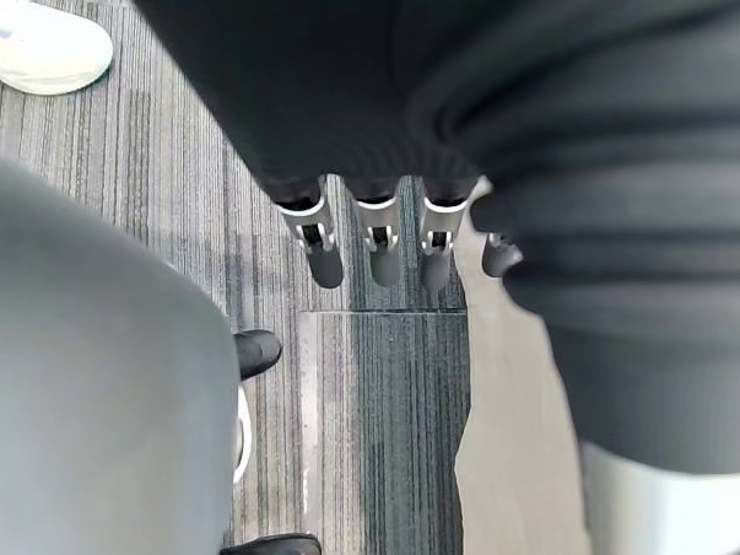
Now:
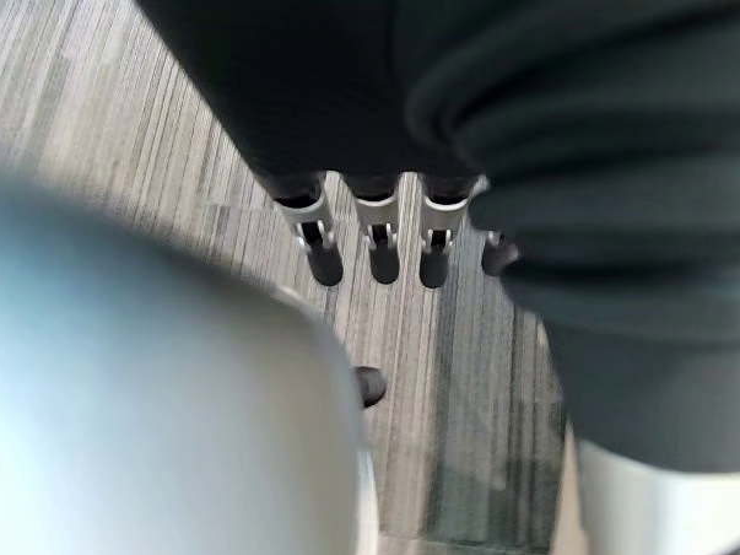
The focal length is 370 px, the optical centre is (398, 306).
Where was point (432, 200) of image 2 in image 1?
on the gripper
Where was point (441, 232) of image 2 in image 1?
on the gripper
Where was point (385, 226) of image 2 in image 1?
on the gripper
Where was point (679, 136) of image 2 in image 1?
on the gripper
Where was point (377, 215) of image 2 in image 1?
on the gripper
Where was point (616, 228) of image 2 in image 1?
on the gripper
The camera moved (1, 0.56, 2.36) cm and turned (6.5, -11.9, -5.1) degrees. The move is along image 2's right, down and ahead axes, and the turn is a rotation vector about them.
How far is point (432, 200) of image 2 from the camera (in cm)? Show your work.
Match in image 1: it moves with the camera, so can't triangulate
Estimated depth ≈ 13.9 cm
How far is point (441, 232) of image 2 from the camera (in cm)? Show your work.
Match in image 1: it moves with the camera, so can't triangulate
Estimated depth ≈ 15.8 cm
